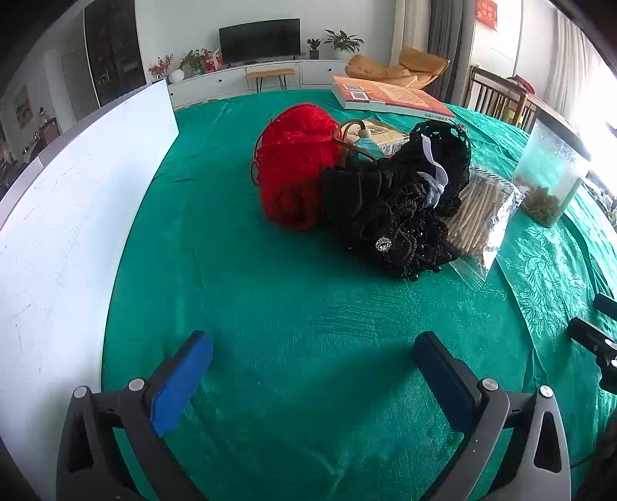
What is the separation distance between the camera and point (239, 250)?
0.489 feet

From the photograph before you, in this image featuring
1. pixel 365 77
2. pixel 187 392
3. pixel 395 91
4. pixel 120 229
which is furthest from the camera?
pixel 365 77

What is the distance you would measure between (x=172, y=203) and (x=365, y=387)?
20.5cm

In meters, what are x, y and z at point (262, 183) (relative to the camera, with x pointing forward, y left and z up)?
(0.139, 0.031, 0.050)

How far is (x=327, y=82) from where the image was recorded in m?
2.027

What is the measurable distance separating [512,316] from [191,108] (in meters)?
0.600

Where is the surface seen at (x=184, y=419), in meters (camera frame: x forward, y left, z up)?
(0.087, 0.063, -0.076)

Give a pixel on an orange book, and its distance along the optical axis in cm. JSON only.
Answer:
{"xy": [390, 98], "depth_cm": 31.2}

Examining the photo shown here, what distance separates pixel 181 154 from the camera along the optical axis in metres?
0.240

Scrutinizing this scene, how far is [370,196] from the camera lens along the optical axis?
11.2 centimetres

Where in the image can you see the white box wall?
(66, 216)

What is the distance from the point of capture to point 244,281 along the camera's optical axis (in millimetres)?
135

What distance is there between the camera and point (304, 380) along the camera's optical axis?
0.103 metres

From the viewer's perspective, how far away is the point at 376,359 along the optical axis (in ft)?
0.355

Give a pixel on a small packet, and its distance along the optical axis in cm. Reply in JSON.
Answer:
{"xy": [380, 135], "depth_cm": 20.0}

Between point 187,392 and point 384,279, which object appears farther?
point 384,279

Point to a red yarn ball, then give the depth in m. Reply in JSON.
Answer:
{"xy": [295, 166], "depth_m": 0.125}

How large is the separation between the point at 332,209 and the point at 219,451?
0.134m

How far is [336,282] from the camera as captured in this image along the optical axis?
0.134 meters

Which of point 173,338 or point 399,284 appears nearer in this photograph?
point 173,338

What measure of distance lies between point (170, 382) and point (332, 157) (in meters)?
0.136

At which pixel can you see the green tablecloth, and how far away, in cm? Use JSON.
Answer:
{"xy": [309, 316], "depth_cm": 12.2}
